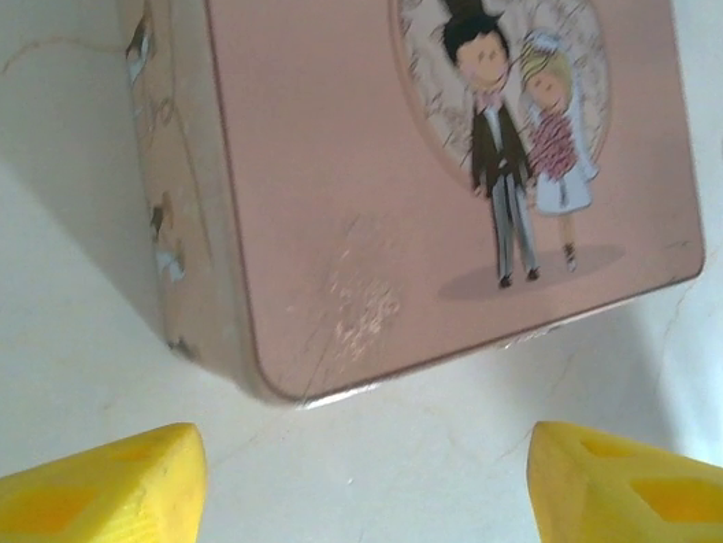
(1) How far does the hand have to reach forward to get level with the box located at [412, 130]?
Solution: approx. 3.8in
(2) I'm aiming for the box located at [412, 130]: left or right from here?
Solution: right
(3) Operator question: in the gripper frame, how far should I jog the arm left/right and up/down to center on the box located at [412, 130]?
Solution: right by 0.6in, up by 1.3in
